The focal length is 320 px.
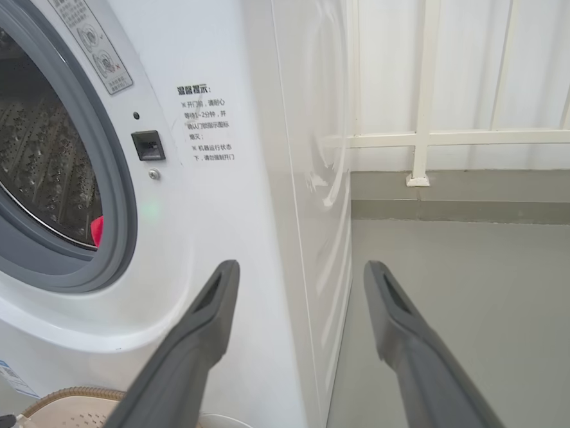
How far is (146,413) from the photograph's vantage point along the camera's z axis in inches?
2.18

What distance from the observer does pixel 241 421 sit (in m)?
0.38

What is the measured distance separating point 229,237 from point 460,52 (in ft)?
3.56

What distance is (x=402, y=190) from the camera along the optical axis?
3.629 feet

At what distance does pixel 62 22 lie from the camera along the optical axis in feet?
0.73

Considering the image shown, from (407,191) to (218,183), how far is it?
98.9cm

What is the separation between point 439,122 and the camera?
1.09 metres

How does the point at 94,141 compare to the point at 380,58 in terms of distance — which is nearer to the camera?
the point at 94,141

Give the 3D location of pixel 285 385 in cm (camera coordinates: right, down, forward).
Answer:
(-0.1, 17.9, 31.5)

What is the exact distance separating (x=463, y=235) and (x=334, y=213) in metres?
0.66

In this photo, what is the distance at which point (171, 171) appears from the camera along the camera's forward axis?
25.3 centimetres

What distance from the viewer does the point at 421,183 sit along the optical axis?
111.0 centimetres

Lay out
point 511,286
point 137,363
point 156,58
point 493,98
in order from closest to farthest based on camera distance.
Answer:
point 156,58, point 137,363, point 511,286, point 493,98

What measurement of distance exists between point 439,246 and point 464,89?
52.4 cm

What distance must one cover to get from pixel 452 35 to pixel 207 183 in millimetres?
1082

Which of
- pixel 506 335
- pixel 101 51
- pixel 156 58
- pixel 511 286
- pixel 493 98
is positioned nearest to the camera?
pixel 156 58

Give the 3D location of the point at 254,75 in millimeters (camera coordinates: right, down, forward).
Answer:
(-18, -80, 192)

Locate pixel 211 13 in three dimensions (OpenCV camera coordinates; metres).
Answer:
(-0.039, -0.106, 0.178)

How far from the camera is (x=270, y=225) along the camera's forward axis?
0.754 ft

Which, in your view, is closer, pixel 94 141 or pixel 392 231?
pixel 94 141

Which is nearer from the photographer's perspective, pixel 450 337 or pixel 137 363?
pixel 137 363

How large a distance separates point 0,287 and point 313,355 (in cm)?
43.6

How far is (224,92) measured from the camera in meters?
0.20
